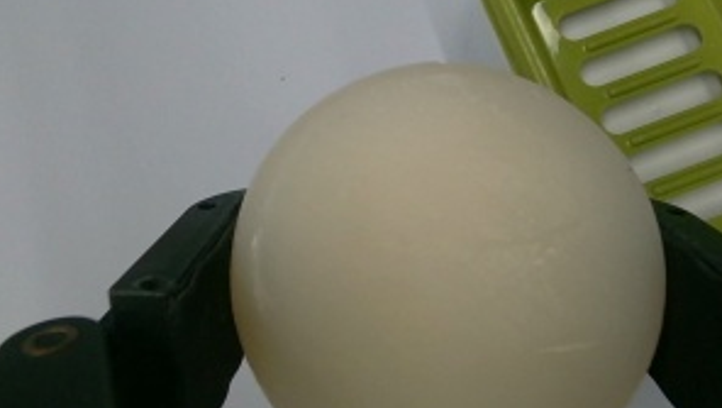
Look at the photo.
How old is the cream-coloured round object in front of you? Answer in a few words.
Can't tell from the photo.
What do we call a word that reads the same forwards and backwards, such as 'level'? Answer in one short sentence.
It is called a palindrome.
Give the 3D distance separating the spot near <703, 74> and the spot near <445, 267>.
Roughly 15.4 cm.
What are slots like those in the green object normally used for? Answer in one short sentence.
Slots like those normally let water or air pass through.
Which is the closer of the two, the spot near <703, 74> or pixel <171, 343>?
Pixel <171, 343>.
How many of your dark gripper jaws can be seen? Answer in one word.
Two
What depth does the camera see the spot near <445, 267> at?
Roughly 6.6 cm.
